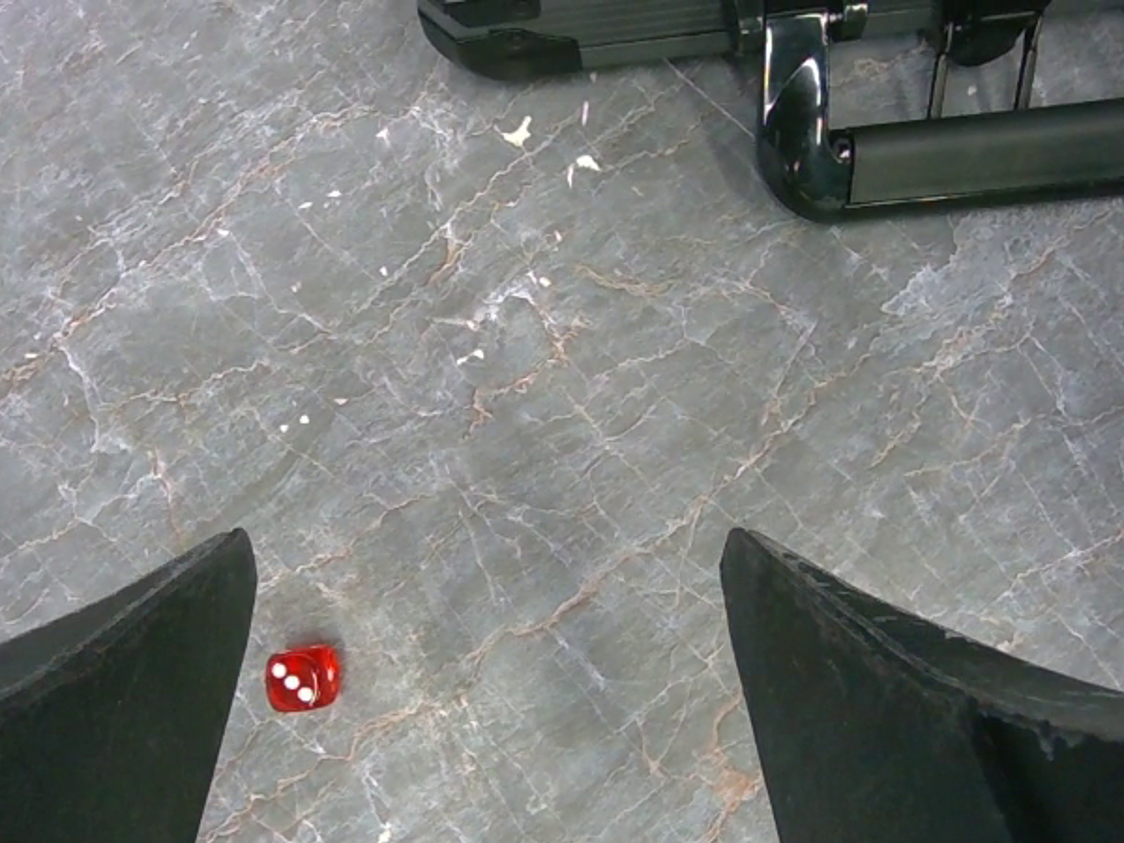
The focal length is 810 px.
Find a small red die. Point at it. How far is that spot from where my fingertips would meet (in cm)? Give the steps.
Where the fingertips would meet: at (487, 554), depth: about 14.9 cm
Small red die: at (300, 669), depth: about 23.9 cm
Ahead = object depth - fingertip depth = 23.9 - 14.9 = 9.0 cm
Right of the fingertips: about -5.6 cm
Down from the fingertips: about 4.6 cm
Total distance = sqrt(ahead^2 + right^2 + down^2) = sqrt(9.0^2 + (-5.6)^2 + 4.6^2) = 11.6 cm
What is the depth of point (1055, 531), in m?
0.235
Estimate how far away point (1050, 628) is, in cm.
23.2
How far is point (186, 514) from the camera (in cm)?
26.6
